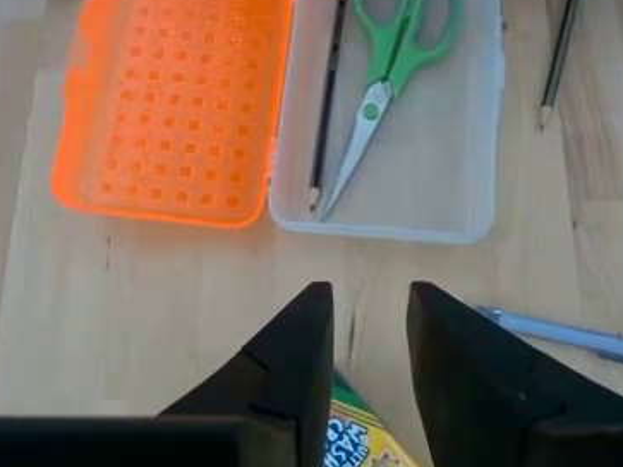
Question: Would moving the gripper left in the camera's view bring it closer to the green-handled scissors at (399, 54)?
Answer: No.

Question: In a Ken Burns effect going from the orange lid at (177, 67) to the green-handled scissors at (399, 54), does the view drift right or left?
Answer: Right.

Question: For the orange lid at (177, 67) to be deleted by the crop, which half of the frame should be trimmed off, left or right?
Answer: Left.

